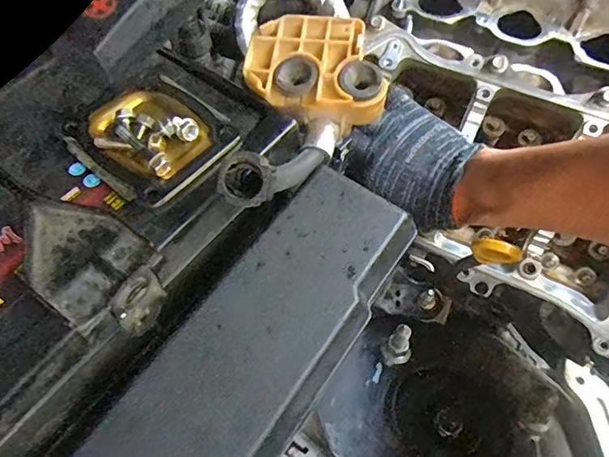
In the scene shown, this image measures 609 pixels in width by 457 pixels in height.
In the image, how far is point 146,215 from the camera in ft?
0.78

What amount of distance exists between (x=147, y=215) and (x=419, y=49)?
36.9cm

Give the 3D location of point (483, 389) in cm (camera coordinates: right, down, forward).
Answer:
(12.4, 11.1, 32.5)

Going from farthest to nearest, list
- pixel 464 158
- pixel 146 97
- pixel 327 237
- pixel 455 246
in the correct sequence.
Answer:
pixel 455 246, pixel 464 158, pixel 146 97, pixel 327 237

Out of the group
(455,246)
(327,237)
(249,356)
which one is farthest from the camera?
(455,246)

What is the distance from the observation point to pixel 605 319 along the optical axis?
448 millimetres

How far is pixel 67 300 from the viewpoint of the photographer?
0.687 ft

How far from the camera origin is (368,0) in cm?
66.7

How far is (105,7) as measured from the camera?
10.61 inches

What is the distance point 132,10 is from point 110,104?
0.06m

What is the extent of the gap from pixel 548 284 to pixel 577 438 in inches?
7.83

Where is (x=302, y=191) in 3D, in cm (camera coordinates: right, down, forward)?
(-0.1, -2.0, 25.9)

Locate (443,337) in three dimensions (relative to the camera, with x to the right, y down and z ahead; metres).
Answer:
(0.103, 0.081, 0.348)

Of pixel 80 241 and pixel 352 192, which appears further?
pixel 352 192

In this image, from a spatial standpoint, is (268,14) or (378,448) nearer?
(378,448)

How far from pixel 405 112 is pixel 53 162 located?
0.29 metres

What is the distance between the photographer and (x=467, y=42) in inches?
25.51

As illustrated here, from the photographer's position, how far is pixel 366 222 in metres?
0.25

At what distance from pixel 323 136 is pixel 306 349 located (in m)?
0.13

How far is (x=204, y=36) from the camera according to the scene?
1.138ft

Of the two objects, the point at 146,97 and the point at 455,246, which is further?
the point at 455,246

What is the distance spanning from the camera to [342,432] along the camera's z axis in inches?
11.36

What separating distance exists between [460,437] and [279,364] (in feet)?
0.51
